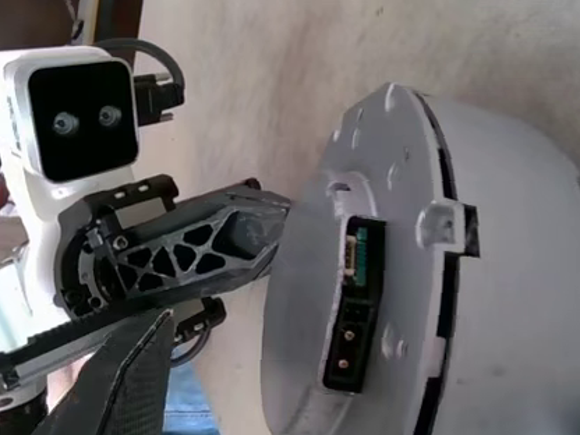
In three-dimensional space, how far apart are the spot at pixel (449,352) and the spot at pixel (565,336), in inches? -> Close to 0.7 in.
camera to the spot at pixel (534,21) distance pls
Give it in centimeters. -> It's 11.1 cm away.
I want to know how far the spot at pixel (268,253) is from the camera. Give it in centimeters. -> Somewhere near 16.4 cm.
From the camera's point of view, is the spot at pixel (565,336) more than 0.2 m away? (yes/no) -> no
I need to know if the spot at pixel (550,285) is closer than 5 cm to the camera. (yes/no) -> no
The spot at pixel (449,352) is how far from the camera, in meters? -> The spot at pixel (449,352) sits about 0.066 m away.
